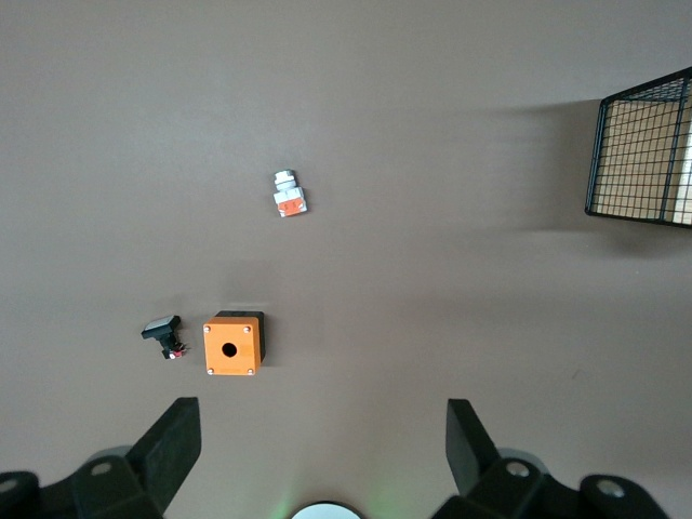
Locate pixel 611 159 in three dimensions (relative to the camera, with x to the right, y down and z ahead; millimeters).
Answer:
(359, -143, 568)

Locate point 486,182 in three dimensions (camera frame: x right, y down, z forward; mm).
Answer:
(194, -116, 593)

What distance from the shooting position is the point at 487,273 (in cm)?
61.8

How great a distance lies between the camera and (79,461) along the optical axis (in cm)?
71.6

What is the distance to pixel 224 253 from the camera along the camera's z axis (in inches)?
24.89

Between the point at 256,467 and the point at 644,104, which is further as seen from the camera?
the point at 256,467

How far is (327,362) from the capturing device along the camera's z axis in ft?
2.162

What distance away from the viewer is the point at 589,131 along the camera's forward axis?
572mm

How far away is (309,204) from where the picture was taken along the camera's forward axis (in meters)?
0.611

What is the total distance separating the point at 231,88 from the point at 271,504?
2.216ft

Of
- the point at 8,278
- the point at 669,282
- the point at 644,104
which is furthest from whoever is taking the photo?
the point at 8,278

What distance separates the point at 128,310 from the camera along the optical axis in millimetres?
658

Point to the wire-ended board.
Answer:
(640, 151)

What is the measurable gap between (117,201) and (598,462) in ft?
2.812

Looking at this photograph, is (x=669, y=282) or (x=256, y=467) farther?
(x=256, y=467)

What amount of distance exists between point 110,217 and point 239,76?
28.7 centimetres

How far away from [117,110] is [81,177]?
11.5 cm

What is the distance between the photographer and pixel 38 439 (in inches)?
27.96
